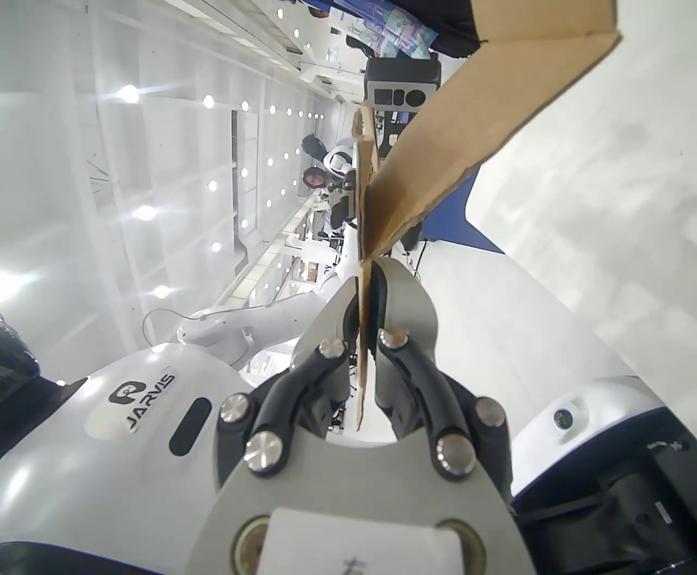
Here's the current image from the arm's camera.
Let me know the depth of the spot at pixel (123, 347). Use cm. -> 373.3cm
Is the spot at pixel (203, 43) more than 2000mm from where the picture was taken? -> yes
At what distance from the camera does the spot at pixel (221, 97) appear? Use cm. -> 483.7cm
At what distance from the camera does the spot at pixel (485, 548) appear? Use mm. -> 43mm
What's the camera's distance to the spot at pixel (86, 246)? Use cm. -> 306.0cm
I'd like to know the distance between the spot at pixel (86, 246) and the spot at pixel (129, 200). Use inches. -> 34.9in
